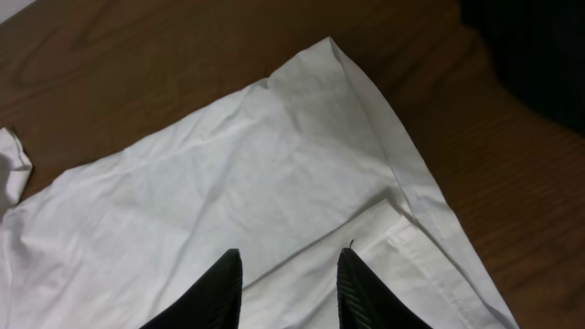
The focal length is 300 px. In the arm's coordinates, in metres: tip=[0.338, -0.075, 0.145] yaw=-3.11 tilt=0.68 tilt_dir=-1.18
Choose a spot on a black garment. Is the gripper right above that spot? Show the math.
Black garment: pixel (531, 28)
Where the gripper would land: (342, 243)
Offset right in the picture ≈ 0.137 m
Offset up in the picture ≈ 0.147 m
Picture right, in the arm's axes = (cos(yaw), sin(yaw)) = (cos(-3.11), sin(-3.11)) = (-1.000, -0.032)
Picture up, in the arm's axes = (-sin(yaw), cos(yaw)) = (0.032, -1.000)
Move = offset right × picture right + offset up × picture up = 0.137 × (-1.000, -0.032) + 0.147 × (0.032, -1.000) = (-0.132, -0.151) m
Target = tip + move = (0.338, -0.075) + (-0.132, -0.151) = (0.206, -0.226) m
Distance to move = √((-0.132)² + (-0.151)²) = 0.201 m
Lined up (within 0.02 m)? 0.201 ≥ 0.02, so no
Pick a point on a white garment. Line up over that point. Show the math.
White garment: pixel (249, 179)
Where the gripper would land: (342, 243)
Offset right in the picture ≈ -0.083 m
Offset up in the picture ≈ 0.054 m
Picture right, in the arm's axes = (cos(yaw), sin(yaw)) = (cos(-3.11), sin(-3.11)) = (-1.000, -0.032)
Picture up, in the arm's axes = (-sin(yaw), cos(yaw)) = (0.032, -1.000)
Move = offset right × picture right + offset up × picture up = -0.083 × (-1.000, -0.032) + 0.054 × (0.032, -1.000) = (0.085, -0.051) m
Target = tip + move = (0.338, -0.075) + (0.085, -0.051) = (0.423, -0.126) m
Distance to move = √(0.085² + (-0.051)²) = 0.099 m
Lined up before moving (within 0.02 m)? 0.099 ≥ 0.02, so no
